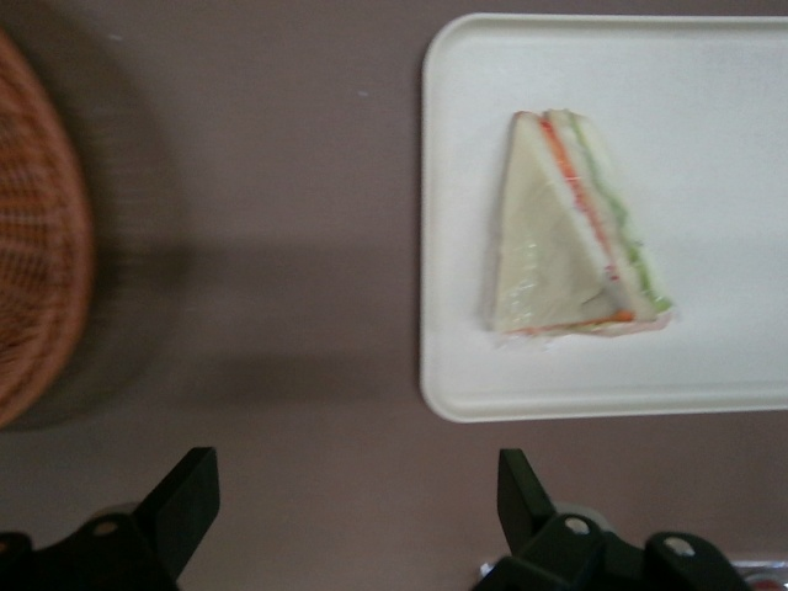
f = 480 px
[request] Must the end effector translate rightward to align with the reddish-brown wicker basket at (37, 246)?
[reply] Nope
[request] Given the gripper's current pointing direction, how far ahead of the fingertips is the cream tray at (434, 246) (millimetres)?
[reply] About 169 mm
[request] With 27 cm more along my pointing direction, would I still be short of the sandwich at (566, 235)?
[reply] Nope
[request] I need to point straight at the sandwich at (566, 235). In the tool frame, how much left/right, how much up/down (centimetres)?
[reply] 11.7 cm to the right, 7.0 cm up
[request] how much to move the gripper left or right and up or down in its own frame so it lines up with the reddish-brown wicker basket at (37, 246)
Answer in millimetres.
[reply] 209 mm to the left, 64 mm up
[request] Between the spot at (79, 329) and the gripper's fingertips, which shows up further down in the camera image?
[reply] The gripper's fingertips
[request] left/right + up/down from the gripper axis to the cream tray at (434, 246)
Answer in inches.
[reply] 1.5 in to the right, 2.4 in up
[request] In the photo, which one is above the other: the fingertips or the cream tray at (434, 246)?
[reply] The cream tray at (434, 246)
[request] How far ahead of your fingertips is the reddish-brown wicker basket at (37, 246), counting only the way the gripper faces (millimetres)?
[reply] About 143 mm
